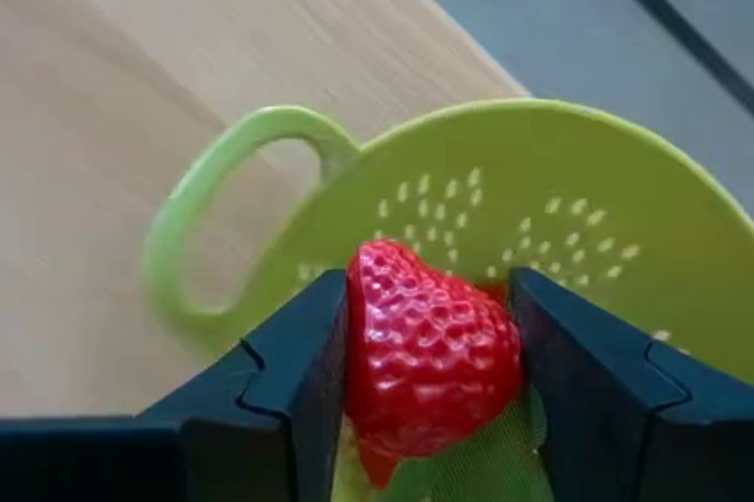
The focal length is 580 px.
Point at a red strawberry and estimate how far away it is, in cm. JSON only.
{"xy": [433, 371], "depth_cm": 9.0}
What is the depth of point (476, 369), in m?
0.091
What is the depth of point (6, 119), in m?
0.172
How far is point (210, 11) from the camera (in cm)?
19.4
